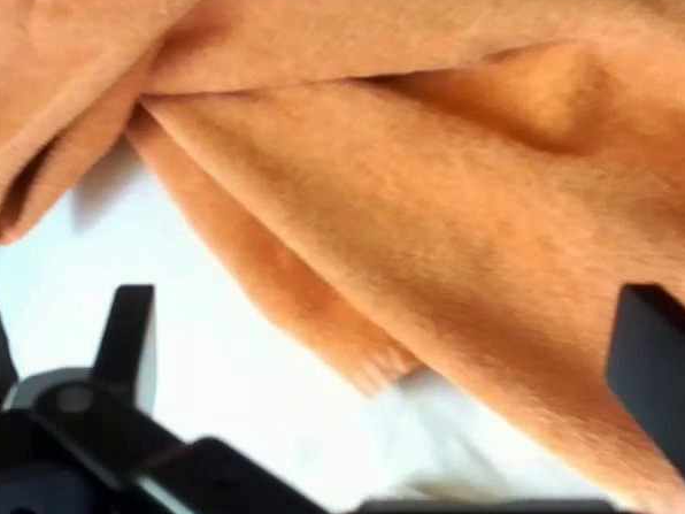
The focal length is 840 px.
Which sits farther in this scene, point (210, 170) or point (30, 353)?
point (30, 353)

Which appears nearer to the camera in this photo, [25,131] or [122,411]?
[122,411]

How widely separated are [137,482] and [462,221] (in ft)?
0.913

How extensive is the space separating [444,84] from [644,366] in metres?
0.248

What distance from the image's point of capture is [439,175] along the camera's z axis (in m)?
0.362

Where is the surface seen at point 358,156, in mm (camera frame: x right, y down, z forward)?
(6, -45, 379)

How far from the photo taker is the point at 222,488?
90mm

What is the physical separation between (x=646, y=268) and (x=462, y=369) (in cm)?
7.6

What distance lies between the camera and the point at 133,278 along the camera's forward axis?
45.1 centimetres

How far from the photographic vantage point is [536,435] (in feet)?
1.059

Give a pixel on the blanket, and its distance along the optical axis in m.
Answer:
(510, 173), 0.349 m

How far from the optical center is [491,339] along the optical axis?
337 mm

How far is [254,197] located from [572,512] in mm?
294

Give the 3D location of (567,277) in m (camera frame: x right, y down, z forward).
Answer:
(0.084, 0.008, 0.339)

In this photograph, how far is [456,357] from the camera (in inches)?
13.05

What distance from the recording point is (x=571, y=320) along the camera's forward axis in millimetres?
338

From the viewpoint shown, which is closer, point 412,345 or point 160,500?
point 160,500

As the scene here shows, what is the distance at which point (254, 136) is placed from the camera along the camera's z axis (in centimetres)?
40.0
